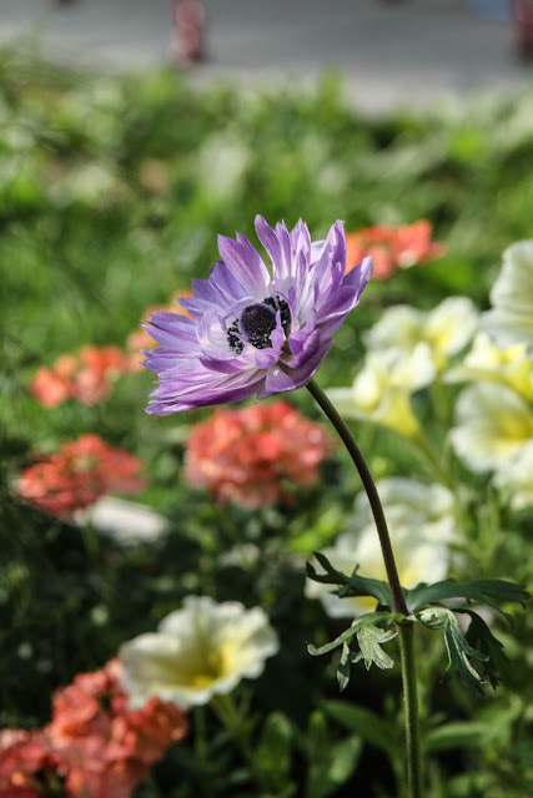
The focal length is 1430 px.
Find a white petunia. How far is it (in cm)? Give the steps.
Position in the image: (197, 652)
Edges: (121, 680), (271, 627)
Size in the image = sqrt((271 - 121)^2 + (680 - 627)^2) = 159 px
Real size ≈ 6.5 cm
Depth = focal length * real size / size in the image = 1430 * 6.5 / 159 = 58.5 cm
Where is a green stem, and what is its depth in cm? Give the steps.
Position in the image: (370, 493)
Edges: (312, 380), (407, 612)
Size in the image = sqrt((407 - 312)^2 + (612 - 380)^2) = 251 px
Real size ≈ 7.1 cm
Depth = focal length * real size / size in the image = 1430 * 7.1 / 251 = 40.5 cm
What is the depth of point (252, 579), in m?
0.738
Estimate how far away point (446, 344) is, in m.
0.620
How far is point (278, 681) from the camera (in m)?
0.686
